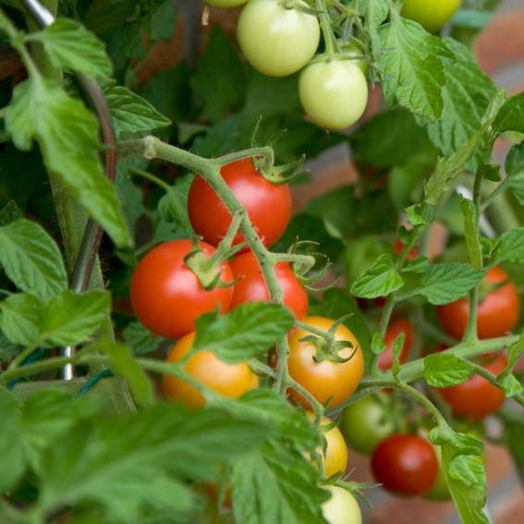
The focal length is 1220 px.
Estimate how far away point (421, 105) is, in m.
0.495
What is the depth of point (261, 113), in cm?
64.5
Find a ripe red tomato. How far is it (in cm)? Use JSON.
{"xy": [249, 195], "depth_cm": 49.7}
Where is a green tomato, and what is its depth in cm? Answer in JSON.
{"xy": [334, 92], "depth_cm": 49.0}
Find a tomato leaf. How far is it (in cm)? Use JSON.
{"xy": [67, 148], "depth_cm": 39.5}
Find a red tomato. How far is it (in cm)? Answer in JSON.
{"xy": [175, 289], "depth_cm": 47.2}
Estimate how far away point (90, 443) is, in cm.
34.6
